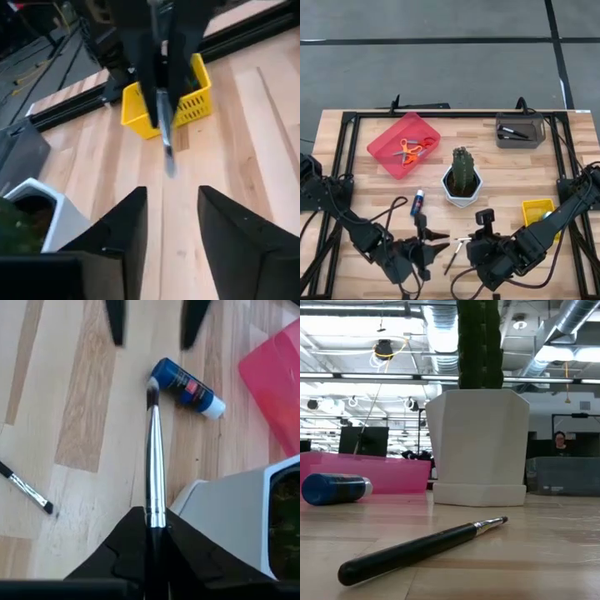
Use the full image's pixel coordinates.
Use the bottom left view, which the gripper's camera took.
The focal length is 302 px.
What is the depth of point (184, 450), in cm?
37.4
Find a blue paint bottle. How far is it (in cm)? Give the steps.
Pixel: (186, 388)
Opposite edges: (179, 402), (197, 379)
Apparent span = sqrt((197 - 179)^2 + (402 - 379)^2) = 29 px
True span ≈ 3.3 cm
Depth = focal length * true span / apparent span = 302 * 3.3 / 29 = 34.4 cm
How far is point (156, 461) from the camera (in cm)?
10.3
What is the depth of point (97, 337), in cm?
34.5
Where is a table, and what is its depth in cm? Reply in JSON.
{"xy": [25, 545], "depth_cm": 26.9}
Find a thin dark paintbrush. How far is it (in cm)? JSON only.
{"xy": [152, 447], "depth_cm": 10.6}
